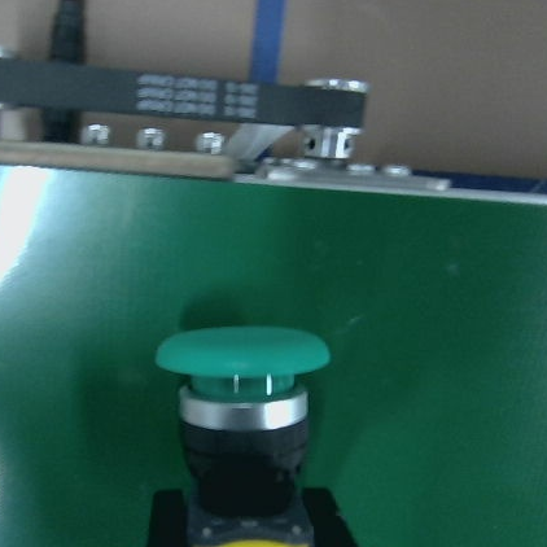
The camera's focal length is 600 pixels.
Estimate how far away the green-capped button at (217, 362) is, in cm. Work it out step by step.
True size ≈ 4.0 cm
Edges: (157, 362), (325, 362)
Size in pixels = 325 - 157 = 168 px
Depth = focal length · true size / size in pixels = 600 · 4.0 / 168 = 14.3 cm
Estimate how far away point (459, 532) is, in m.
0.178
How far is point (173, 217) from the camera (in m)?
0.149
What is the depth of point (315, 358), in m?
0.141
